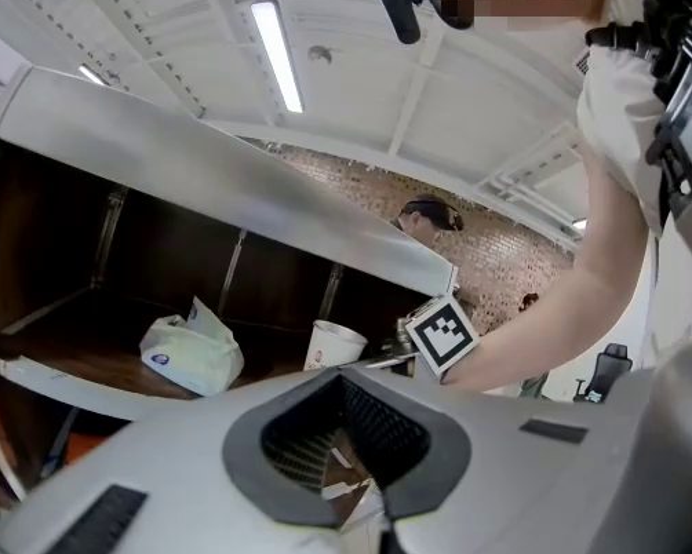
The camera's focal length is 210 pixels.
<question>Point to the white knotted plastic bag.</question>
<answer>x=193, y=353</answer>
